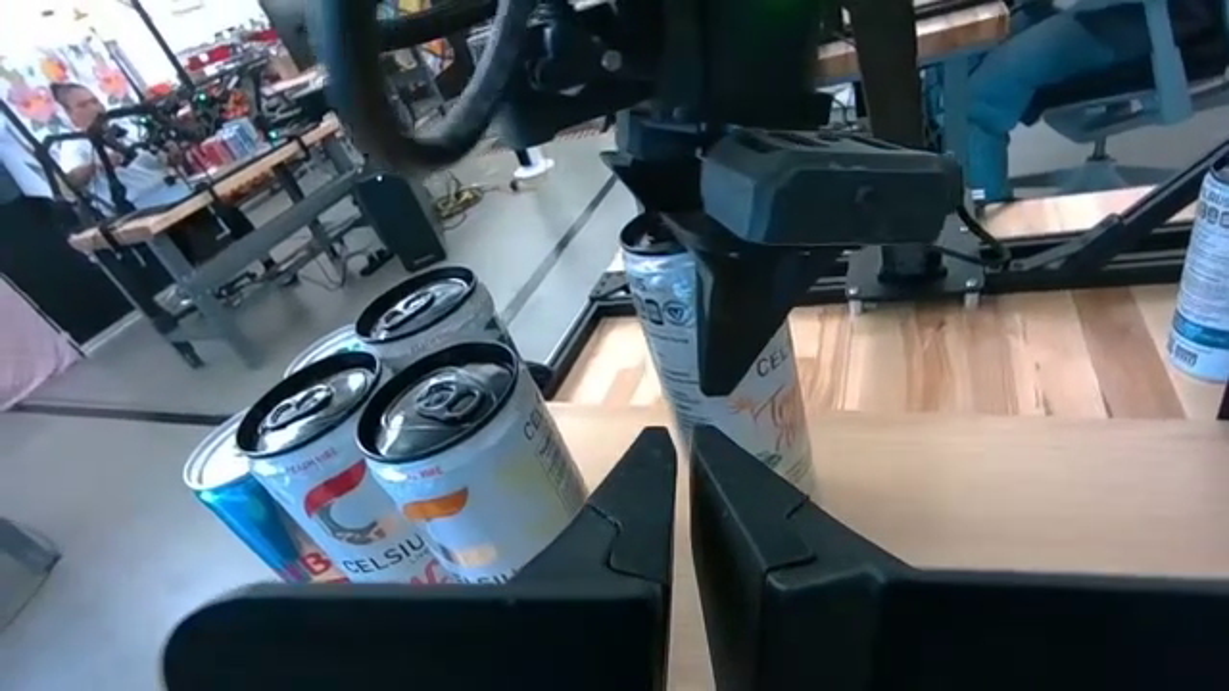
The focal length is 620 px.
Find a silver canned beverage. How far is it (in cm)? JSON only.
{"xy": [433, 313], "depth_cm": 24.1}
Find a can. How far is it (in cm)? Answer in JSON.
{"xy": [471, 463], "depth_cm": 17.3}
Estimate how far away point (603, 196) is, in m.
3.559
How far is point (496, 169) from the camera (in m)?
4.678
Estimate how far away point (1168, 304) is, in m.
0.523
